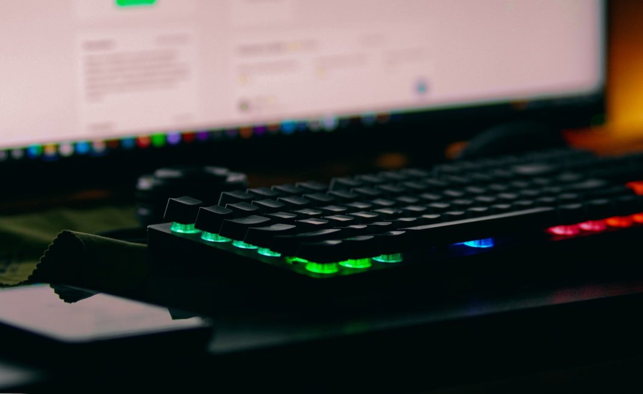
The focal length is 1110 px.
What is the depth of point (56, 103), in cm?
77.4
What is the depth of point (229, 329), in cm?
54.3
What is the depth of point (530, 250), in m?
0.63
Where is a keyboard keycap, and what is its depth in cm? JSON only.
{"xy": [483, 226], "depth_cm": 63.5}
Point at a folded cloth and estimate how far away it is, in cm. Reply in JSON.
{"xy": [93, 262], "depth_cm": 62.1}
